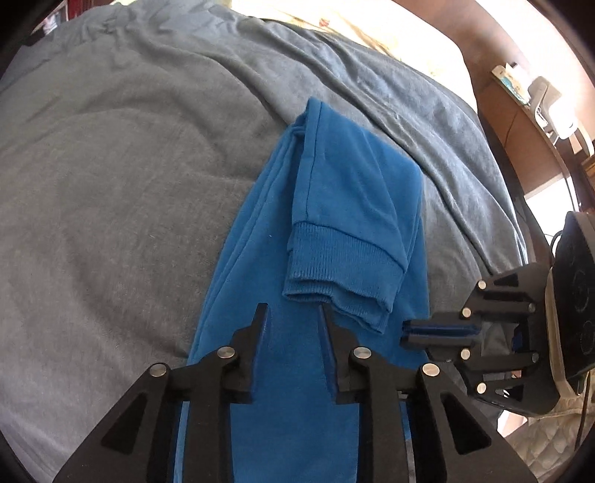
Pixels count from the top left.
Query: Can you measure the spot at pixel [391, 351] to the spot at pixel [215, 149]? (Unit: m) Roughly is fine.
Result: roughly 0.22 m
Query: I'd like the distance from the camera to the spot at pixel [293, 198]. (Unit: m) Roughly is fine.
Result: roughly 0.16 m
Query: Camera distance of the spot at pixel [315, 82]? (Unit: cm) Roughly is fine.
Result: roughly 25 cm
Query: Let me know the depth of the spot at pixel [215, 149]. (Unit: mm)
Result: roughly 181 mm
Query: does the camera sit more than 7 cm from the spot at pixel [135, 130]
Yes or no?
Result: yes
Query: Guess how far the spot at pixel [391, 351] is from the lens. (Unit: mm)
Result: roughly 148 mm
